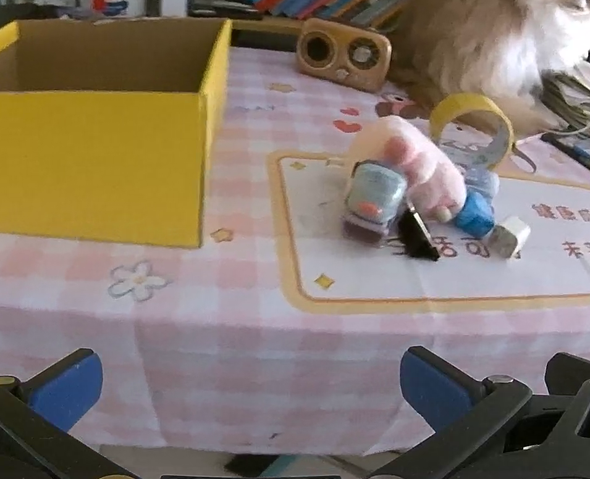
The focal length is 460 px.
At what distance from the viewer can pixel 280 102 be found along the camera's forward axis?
0.553 m

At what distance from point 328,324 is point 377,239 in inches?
3.99

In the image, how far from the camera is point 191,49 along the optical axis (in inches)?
16.74

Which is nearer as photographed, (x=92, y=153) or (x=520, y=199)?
(x=92, y=153)

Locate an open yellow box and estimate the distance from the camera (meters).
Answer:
[54,160], 0.268 meters

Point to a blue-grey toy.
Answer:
(372,191)

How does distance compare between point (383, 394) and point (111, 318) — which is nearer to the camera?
point (111, 318)

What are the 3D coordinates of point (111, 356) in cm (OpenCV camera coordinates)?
(-12.3, 8.0, 28.8)

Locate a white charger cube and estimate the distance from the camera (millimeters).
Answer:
(509,237), 363 millimeters

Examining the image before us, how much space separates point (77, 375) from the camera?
4.39 inches

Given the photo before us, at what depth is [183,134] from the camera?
0.265 m

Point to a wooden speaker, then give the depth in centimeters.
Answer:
(345, 52), 60.5 centimeters

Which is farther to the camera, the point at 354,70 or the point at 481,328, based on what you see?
the point at 354,70

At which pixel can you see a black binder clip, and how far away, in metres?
(419, 237), 0.351 metres

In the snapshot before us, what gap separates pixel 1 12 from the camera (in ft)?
2.050

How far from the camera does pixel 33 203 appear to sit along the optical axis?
28.8 cm

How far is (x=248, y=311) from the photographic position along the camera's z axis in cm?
28.8

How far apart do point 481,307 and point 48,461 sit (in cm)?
31.7

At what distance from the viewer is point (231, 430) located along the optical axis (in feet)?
1.188

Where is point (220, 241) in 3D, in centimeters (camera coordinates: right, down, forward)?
(-5.5, 0.2, 33.5)

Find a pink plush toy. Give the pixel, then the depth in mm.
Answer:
(422, 166), 351 mm

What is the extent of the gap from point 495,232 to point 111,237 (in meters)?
0.310

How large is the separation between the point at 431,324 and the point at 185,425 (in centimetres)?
21.4
